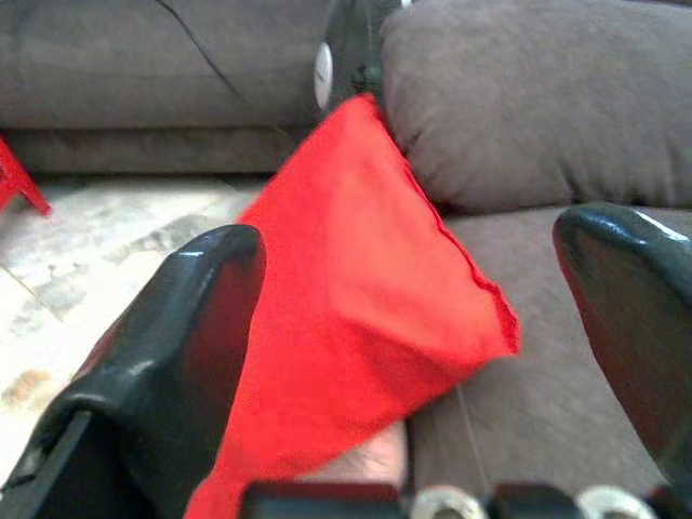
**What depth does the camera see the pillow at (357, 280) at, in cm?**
Somewhere near 30.1 centimeters.

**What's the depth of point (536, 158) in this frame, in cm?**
39.5 centimeters, roughly.

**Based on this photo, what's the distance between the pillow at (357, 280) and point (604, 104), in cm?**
29.1 centimeters or so.

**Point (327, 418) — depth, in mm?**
Close to 330 millimeters.

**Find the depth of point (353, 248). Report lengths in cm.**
Roughly 32.2 centimeters from the viewpoint.

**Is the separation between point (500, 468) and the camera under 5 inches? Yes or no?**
no

